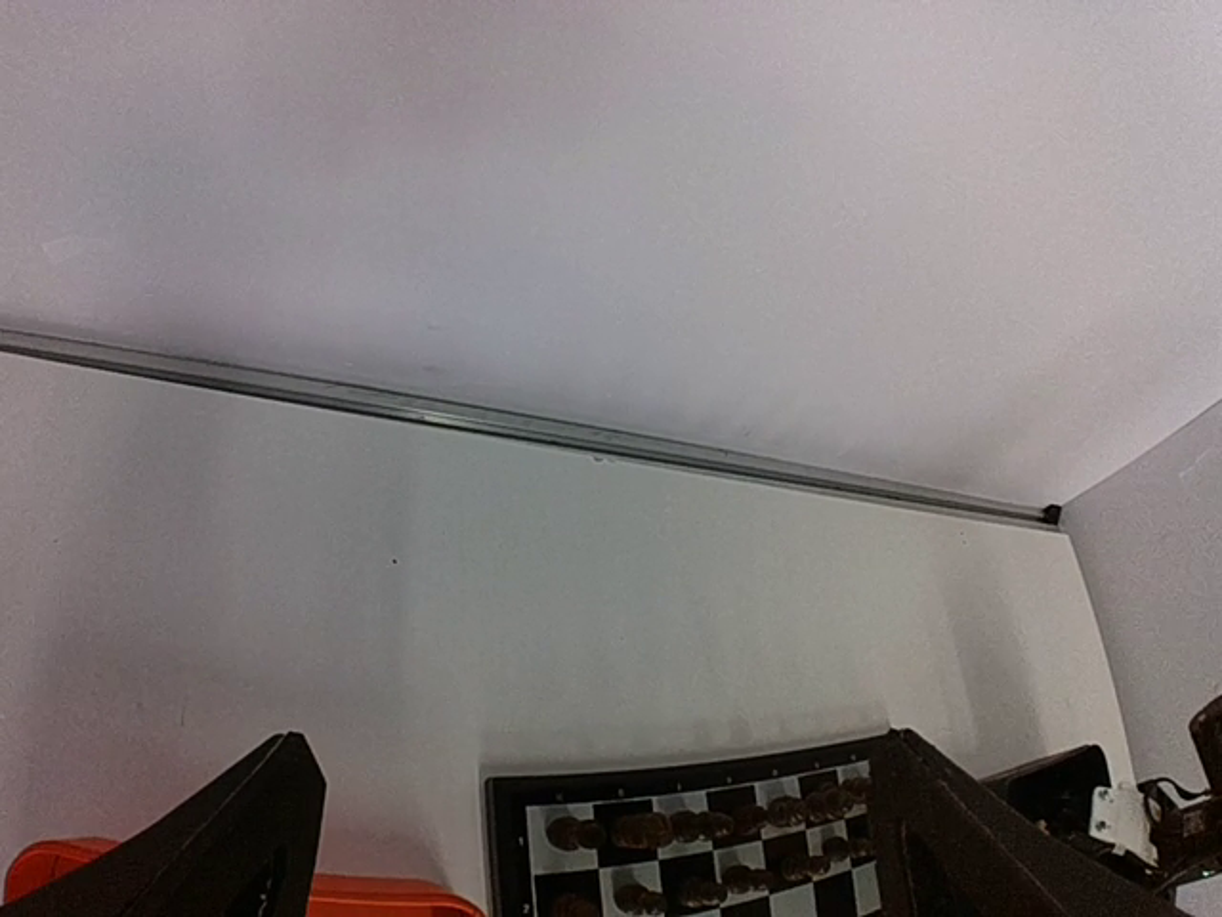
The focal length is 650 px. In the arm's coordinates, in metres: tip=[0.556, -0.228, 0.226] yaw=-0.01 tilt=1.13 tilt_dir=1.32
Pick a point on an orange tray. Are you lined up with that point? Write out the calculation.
Orange tray: pixel (401, 893)
Where the gripper would land if lowered straight down: (381, 822)
Error right in the image ≈ 0.001 m
Error up in the image ≈ -0.029 m
Image right, in the arm's axes = (cos(yaw), sin(yaw)) = (cos(-0.01), sin(-0.01)) = (1.000, -0.010)
Image up, in the arm's axes = (-sin(yaw), cos(yaw)) = (0.010, 1.000)
Move = error right × image right + error up × image up = 0.001 × (1.000, -0.010) + (-0.029) × (0.010, 1.000) = (0.001, -0.029) m
New position = tip + move = (0.556, -0.228) + (0.001, -0.029) = (0.557, -0.257) m
Length of the move = √(0.001² + (-0.029)²) = 0.029 m
Lined up (within 0.02 m)? 0.029 ≥ 0.02, so no
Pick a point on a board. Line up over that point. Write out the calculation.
Board: pixel (531, 874)
Where the gripper would land if lowered straight down: (381, 822)
Error right in the image ≈ 0.066 m
Error up in the image ≈ -0.018 m
Image right, in the arm's axes = (cos(yaw), sin(yaw)) = (cos(-0.01), sin(-0.01)) = (1.000, -0.010)
Image up, in the arm's axes = (-sin(yaw), cos(yaw)) = (0.010, 1.000)
Move = error right × image right + error up × image up = 0.066 × (1.000, -0.010) + (-0.018) × (0.010, 1.000) = (0.066, -0.019) m
New position = tip + move = (0.556, -0.228) + (0.066, -0.019) = (0.622, -0.247) m
Length of the move = √(0.066² + (-0.019)²) = 0.069 m
Lined up before moving (within 0.02 m)? 0.069 ≥ 0.02, so no
